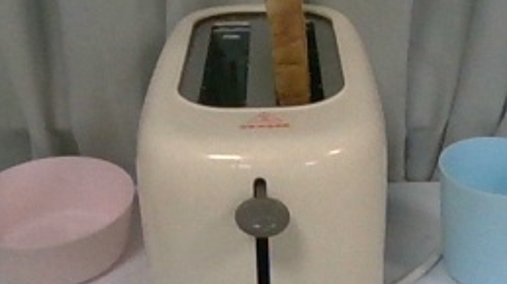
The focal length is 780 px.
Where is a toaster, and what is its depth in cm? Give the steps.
Pixel: (261, 190)
Edges: (141, 199), (384, 199)
Apparent size = 384 - 141 = 243 px
Real size: about 12.0 cm
Distance = focal length * real size / apparent size = 780 * 12.0 / 243 = 38.5 cm
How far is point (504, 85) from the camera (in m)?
0.56
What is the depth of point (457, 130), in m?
0.58
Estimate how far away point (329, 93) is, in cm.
40.9
